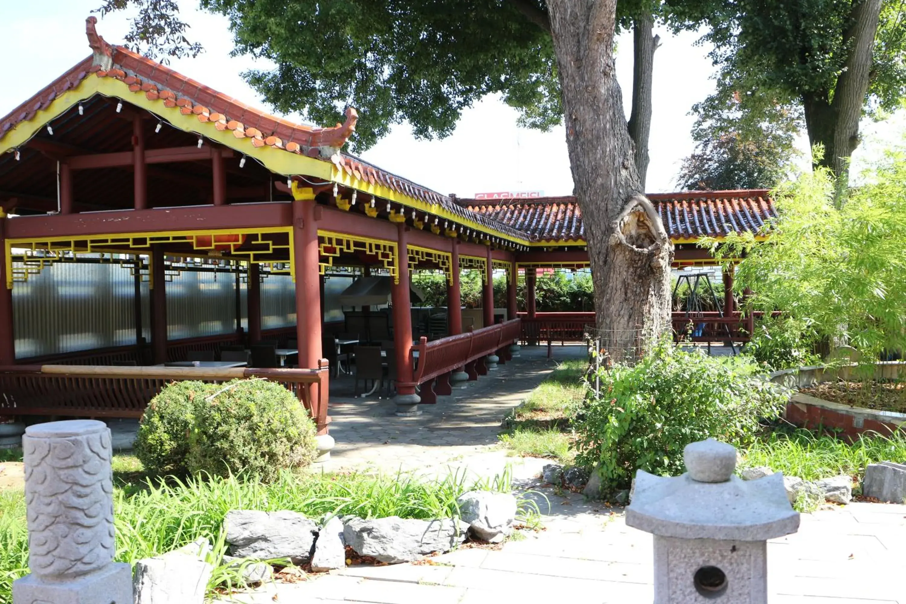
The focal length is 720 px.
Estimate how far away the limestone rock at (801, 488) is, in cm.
534.0
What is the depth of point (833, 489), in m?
5.45
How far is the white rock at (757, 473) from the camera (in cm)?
520.7
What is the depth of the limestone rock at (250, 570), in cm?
414.5
